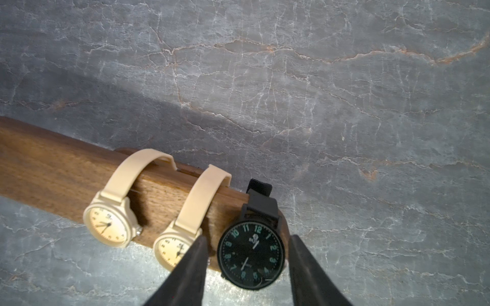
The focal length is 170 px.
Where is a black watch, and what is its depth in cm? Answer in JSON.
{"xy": [250, 245], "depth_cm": 8.8}
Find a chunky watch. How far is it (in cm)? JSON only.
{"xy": [174, 241], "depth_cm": 10.0}
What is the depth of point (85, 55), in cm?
21.7
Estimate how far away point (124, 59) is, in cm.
21.5
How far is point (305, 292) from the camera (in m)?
0.06
